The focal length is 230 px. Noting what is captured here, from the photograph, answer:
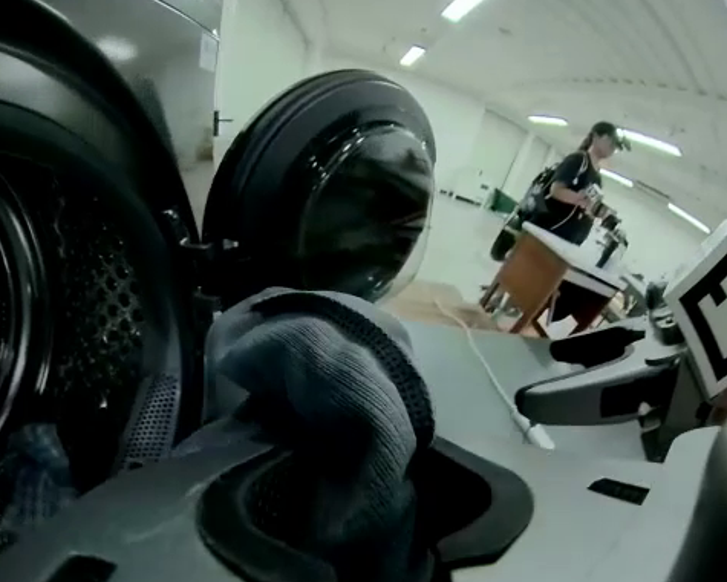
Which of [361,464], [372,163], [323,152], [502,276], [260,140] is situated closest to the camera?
[361,464]

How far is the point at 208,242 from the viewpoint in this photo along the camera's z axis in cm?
20.4

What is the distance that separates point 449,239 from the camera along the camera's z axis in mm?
2973

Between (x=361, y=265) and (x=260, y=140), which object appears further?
(x=361, y=265)

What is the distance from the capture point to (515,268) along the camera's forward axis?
114.9 centimetres

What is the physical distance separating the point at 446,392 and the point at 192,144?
2.712 feet

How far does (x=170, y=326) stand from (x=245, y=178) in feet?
0.60

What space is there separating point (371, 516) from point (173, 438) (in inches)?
11.21

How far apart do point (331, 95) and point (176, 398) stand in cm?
38.5

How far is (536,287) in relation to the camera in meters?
0.98

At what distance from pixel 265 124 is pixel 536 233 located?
1.27 m

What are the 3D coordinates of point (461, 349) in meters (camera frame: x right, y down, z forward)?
(0.399, 0.236, 0.881)

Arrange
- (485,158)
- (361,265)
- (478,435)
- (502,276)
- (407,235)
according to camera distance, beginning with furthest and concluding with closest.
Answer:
(485,158)
(502,276)
(478,435)
(407,235)
(361,265)

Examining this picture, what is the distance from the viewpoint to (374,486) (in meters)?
0.07

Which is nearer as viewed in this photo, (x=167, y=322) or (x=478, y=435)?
(x=167, y=322)

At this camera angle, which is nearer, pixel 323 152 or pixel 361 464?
pixel 361 464

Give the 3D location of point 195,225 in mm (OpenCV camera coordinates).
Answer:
(-169, -68, 199)

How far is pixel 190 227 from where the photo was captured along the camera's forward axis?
0.20m

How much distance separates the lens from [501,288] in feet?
4.22

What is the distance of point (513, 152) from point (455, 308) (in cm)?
614.2

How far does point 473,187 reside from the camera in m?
5.41

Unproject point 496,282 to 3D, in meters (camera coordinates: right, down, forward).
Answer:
(0.800, -0.059, 1.289)

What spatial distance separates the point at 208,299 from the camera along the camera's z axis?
0.23 metres
